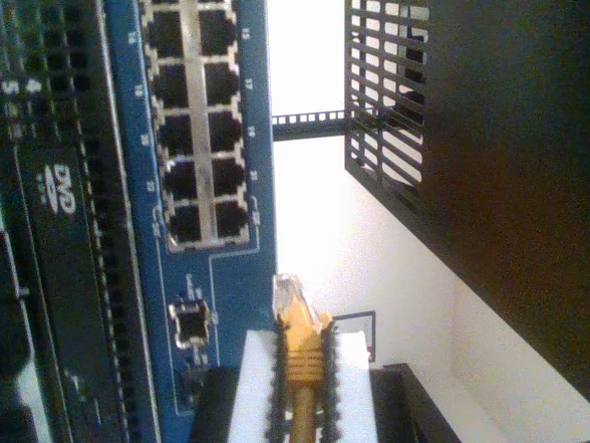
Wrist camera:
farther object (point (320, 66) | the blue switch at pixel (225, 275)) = point (320, 66)
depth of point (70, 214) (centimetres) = 17
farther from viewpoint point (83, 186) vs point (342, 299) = point (342, 299)
